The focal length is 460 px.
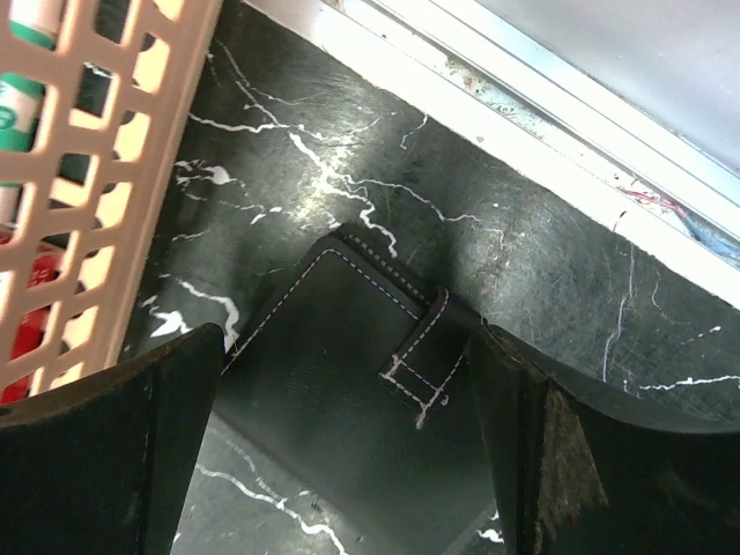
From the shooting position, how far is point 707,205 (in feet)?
0.523

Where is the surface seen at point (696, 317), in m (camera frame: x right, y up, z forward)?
(0.119, -0.013, 0.164)

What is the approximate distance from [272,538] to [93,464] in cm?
13.4

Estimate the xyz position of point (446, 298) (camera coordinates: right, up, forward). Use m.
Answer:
(0.024, -0.005, 0.146)

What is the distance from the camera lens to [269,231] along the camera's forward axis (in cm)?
15.9

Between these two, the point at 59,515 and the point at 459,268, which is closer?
the point at 59,515

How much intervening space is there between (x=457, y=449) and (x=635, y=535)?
90mm

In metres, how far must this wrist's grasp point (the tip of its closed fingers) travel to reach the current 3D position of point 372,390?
0.021

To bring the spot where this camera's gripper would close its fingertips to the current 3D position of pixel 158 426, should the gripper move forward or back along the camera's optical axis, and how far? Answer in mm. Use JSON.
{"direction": "back", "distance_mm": 53}

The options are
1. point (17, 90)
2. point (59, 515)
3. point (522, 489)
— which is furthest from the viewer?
point (17, 90)

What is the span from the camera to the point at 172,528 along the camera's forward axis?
104 mm

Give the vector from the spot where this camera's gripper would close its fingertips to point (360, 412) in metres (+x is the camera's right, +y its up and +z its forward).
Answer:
(0.005, -0.027, 0.002)

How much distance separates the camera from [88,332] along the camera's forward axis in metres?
0.144

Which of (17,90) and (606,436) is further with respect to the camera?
(17,90)

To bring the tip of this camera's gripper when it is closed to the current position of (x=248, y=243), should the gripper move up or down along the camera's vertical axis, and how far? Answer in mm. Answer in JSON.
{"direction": "up", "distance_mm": 30}

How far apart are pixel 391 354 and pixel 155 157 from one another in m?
0.098

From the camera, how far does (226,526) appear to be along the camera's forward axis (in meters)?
0.183

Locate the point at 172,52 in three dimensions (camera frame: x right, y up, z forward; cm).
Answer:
(-5.7, 6.5, 12.9)

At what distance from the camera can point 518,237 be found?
15.9 centimetres

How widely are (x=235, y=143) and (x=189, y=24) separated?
37mm

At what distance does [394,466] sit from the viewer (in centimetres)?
15.4

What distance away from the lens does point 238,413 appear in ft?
0.499

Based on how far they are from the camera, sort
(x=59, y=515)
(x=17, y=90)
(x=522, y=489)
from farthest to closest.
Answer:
(x=17, y=90), (x=522, y=489), (x=59, y=515)

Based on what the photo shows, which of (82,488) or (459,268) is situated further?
(459,268)

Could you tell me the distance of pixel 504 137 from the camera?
0.152 metres

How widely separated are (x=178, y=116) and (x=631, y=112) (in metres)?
0.150

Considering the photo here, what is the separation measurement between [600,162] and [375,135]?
0.078 metres
